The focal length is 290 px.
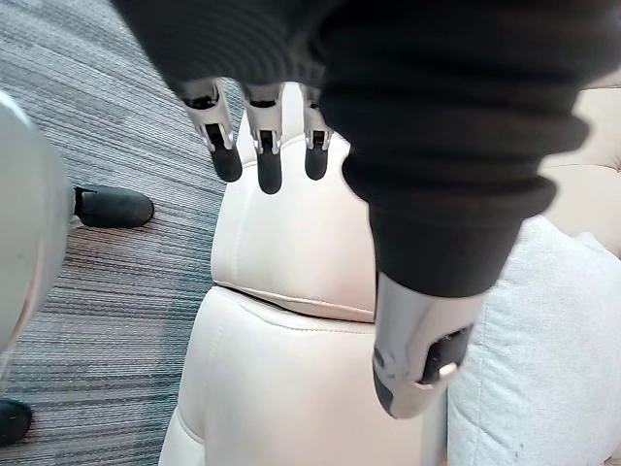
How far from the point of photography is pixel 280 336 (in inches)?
12.02

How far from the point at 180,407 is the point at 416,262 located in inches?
22.25

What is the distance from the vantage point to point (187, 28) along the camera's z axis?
6.0cm

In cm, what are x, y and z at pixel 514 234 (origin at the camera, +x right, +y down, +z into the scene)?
(4.1, -0.1, 6.2)

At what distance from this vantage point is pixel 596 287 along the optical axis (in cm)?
30.6

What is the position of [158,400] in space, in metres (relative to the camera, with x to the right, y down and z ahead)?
(-0.304, 0.306, 0.561)

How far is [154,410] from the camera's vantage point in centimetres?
55.7

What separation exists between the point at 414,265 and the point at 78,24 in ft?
2.394

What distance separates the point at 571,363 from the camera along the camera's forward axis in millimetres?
291

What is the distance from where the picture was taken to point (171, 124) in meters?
0.582

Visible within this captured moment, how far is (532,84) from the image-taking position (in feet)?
0.156

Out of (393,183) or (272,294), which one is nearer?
(393,183)

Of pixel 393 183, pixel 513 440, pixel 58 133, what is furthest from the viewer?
pixel 58 133

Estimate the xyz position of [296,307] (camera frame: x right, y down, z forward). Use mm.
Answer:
(-23, 71, 310)

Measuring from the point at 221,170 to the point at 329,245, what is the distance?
0.152m

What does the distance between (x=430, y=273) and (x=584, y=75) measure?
43 millimetres

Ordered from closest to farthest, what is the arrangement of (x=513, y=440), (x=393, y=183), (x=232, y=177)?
(x=393, y=183) < (x=232, y=177) < (x=513, y=440)

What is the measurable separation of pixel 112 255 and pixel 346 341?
1.514 ft

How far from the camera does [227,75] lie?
0.243ft

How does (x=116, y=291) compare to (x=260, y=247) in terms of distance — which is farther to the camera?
(x=116, y=291)

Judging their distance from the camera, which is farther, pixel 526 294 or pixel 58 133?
pixel 58 133

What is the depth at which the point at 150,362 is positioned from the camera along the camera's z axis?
0.554m

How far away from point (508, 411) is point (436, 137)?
14.59 inches
